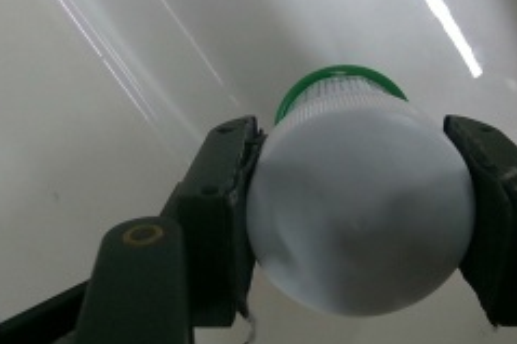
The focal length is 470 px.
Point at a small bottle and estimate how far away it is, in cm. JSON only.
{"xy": [360, 200], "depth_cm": 8.1}
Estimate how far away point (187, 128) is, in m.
0.177
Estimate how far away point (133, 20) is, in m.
0.167
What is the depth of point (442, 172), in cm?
8.1
